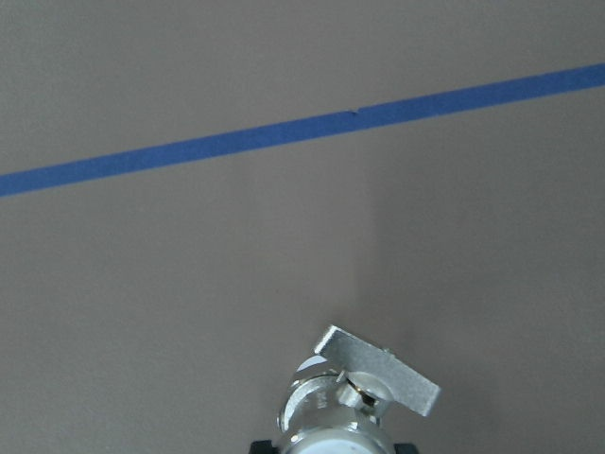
Tell me how far into the scene the surface at (x=65, y=230) sits, measured from the camera. (Unit: centimetres)
=> about 21 centimetres
At what distance from the camera does the surface at (x=140, y=31) appear in centimetres?
=> about 21 centimetres
Which one is less deep in the scene, the surface at (x=357, y=411) or the surface at (x=240, y=80)?
=> the surface at (x=357, y=411)
